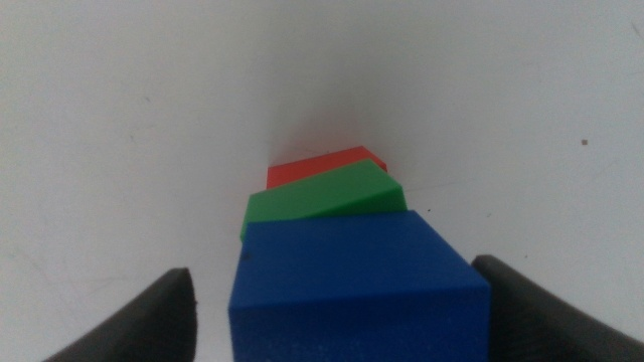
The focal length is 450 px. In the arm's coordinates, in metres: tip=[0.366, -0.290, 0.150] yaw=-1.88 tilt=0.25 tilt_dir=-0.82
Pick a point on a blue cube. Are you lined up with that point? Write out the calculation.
Blue cube: at (351, 282)
Going straight down, the gripper lands at: (341, 292)
Offset right in the picture ≈ 0.000 m
Offset up in the picture ≈ 0.009 m
Picture right, in the arm's axes = (cos(yaw), sin(yaw)) = (cos(-1.88), sin(-1.88)) = (-0.304, -0.953)
Picture up, in the arm's axes = (-sin(yaw), cos(yaw)) = (0.953, -0.304)
Move = offset right * picture right + offset up * picture up = 0.000 * (-0.304, -0.953) + 0.009 * (0.953, -0.304) = (0.009, -0.003) m
New position = tip + move = (0.366, -0.290) + (0.009, -0.003) = (0.375, -0.293) m
Length of the move = sqrt(0.009^2 + (-0.003)^2) = 0.009 m
Lined up (within 0.02 m)? 0.009 < 0.02, so yes
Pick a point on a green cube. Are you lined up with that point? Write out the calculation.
Green cube: at (317, 201)
Going straight down, the gripper lands at: (341, 292)
Offset right in the picture ≈ -0.001 m
Offset up in the picture ≈ 0.016 m
Picture right, in the arm's axes = (cos(yaw), sin(yaw)) = (cos(-1.88), sin(-1.88)) = (-0.304, -0.953)
Picture up, in the arm's axes = (-sin(yaw), cos(yaw)) = (0.953, -0.304)
Move = offset right * picture right + offset up * picture up = -0.001 * (-0.304, -0.953) + 0.016 * (0.953, -0.304) = (0.016, -0.004) m
New position = tip + move = (0.366, -0.290) + (0.016, -0.004) = (0.382, -0.294) m
Length of the move = sqrt(0.016^2 + (-0.004)^2) = 0.016 m
Lined up (within 0.02 m)? 0.016 < 0.02, so yes
